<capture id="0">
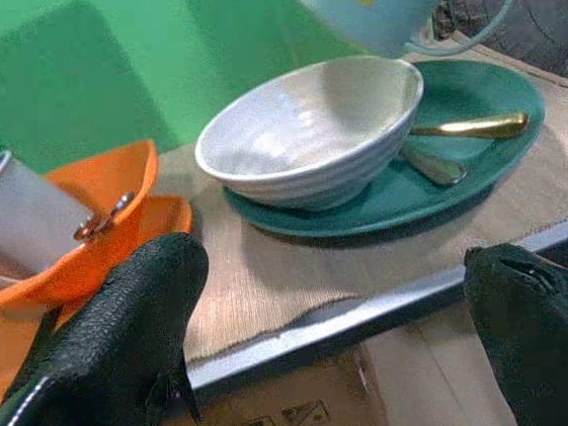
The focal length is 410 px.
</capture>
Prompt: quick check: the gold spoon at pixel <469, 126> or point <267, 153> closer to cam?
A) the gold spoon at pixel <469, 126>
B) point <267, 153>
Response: A

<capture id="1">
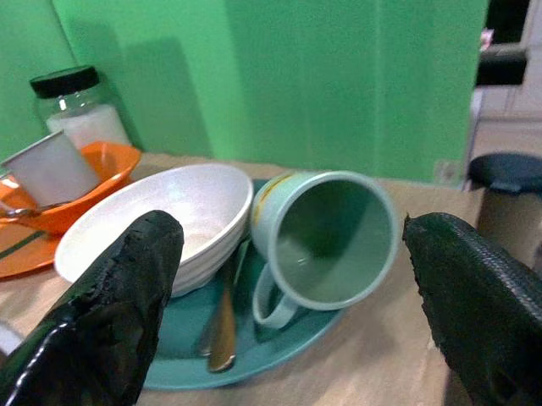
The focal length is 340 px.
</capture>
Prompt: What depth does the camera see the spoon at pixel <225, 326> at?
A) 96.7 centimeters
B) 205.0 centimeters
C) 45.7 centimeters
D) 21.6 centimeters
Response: D

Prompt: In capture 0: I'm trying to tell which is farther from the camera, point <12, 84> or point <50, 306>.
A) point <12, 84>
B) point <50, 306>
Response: A

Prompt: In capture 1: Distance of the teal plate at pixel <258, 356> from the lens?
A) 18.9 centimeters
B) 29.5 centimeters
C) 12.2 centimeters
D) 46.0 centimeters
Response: A

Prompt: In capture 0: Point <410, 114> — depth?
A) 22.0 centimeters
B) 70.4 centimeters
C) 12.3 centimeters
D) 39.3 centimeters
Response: A

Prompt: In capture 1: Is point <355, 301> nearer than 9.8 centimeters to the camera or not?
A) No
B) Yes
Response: A

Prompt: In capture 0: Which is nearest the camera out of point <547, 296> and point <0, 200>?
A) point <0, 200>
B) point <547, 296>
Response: B

